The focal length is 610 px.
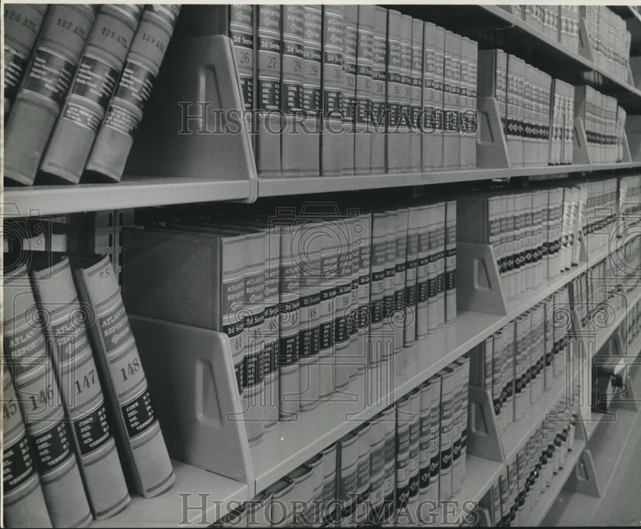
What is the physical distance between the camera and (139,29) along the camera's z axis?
27.2 inches

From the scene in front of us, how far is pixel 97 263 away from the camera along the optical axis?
69 centimetres

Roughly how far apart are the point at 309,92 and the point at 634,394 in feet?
10.9

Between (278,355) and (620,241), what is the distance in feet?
8.67

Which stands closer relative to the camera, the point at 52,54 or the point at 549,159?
the point at 52,54

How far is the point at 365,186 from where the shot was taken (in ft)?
3.33

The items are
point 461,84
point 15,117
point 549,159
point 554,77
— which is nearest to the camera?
point 15,117

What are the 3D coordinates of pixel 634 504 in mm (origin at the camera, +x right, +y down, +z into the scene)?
(1387, 1059, 2713)

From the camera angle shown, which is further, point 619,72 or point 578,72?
point 619,72

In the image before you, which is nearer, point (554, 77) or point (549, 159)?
point (549, 159)

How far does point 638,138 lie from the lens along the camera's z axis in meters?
3.48

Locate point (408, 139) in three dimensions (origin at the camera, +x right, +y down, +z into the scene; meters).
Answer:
(0.17, -0.25, 1.21)

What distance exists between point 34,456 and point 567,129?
201cm

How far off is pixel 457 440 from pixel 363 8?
101 cm

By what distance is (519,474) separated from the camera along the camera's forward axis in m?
1.89

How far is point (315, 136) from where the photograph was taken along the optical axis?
37.4 inches

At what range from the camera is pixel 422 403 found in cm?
132

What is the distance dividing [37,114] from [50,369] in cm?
26

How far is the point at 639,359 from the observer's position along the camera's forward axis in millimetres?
3441

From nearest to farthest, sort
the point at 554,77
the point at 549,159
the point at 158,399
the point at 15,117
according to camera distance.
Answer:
the point at 15,117 → the point at 158,399 → the point at 549,159 → the point at 554,77

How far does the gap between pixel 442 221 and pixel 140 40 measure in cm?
91

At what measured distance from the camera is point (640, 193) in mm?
3514

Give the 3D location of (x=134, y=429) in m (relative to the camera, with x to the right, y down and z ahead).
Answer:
(-0.22, 0.20, 0.73)
